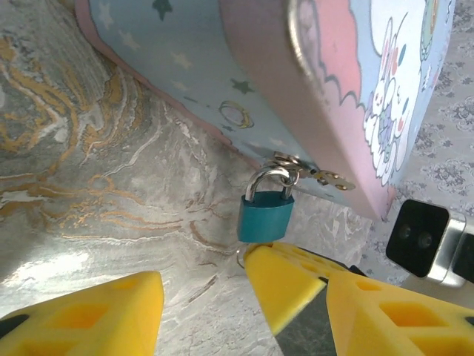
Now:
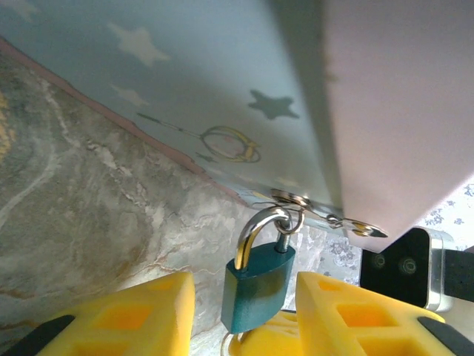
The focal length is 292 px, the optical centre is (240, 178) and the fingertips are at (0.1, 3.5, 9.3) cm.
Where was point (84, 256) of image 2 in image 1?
[169, 189]
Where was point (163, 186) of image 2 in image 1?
[217, 154]
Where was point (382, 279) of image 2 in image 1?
[400, 248]
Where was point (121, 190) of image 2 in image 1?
[191, 152]
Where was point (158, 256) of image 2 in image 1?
[211, 203]
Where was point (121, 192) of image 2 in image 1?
[191, 153]
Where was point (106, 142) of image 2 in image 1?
[185, 121]
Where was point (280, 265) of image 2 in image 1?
[281, 206]
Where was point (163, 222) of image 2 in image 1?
[216, 179]
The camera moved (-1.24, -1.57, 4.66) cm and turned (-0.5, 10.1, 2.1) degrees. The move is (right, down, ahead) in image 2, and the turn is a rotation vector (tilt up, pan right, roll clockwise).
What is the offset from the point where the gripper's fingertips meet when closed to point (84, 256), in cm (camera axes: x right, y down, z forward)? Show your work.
Match in image 1: (169, 189)
Lens distortion: small
Corrected for the turn = (169, 189) rotated by (0.5, -10.1, -2.1) degrees = (112, 191)
Shift in y = 191 - 256 = -65 px
Pixels from centre = 191 - 178 = 13 px
Depth = (focal length · move down - pixels from centre · move ahead) / shift = (292 · (-1.57) - 13 · 4.66) / (-65) = (-458.44 - 60.58) / (-65) = -519.02 / (-65) = 8.0 cm
Right of the camera = (x - centre x) · depth / focal length = (84 - 240) · 8.0 / 292 = -4.3 cm
Down from the camera = (y - centre y) · depth / focal length = (256 - 178) · 8.0 / 292 = 2.1 cm
From the fingertips = (right, down, depth) - fingertips = (-4.3, 2.1, 8.0) - (0.1, 3.5, 9.3) = (-4.4, -1.4, -1.3) cm
Between the fingers? no
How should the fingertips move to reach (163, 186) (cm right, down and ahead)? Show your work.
Match in image 1: (217, 154)
Lens distortion: small
Corrected for the turn = (217, 154) rotated by (0.5, -10.1, -2.1) degrees = (163, 153)
Shift in y = 153 - 186 = -33 px
Pixels from centre = 153 - 178 = -25 px
Depth = (focal length · move down - pixels from centre · move ahead) / shift = (292 · (-1.57) - (-25) · 4.66) / (-33) = (-458.44 - (-116.5)) / (-33) = -341.94 / (-33) = 10.4 cm
Right of the camera = (x - centre x) · depth / focal length = (163 - 240) · 10.4 / 292 = -2.7 cm
Down from the camera = (y - centre y) · depth / focal length = (186 - 178) · 10.4 / 292 = 0.3 cm
From the fingertips = (right, down, depth) - fingertips = (-2.7, 0.3, 10.4) - (0.1, 3.5, 9.3) = (-2.8, -3.2, 1.1) cm
Between the fingers? no
